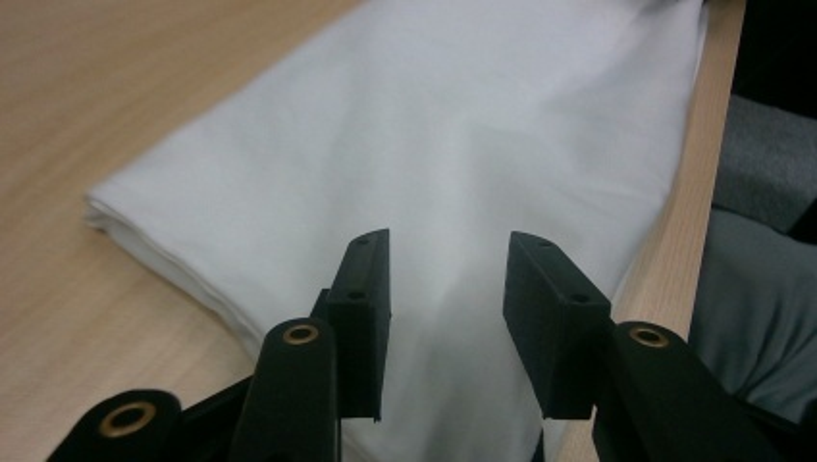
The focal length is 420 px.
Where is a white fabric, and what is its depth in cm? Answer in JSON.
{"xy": [463, 120], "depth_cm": 19.7}
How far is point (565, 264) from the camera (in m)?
0.085
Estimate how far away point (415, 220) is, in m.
0.162
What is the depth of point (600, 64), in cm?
23.5
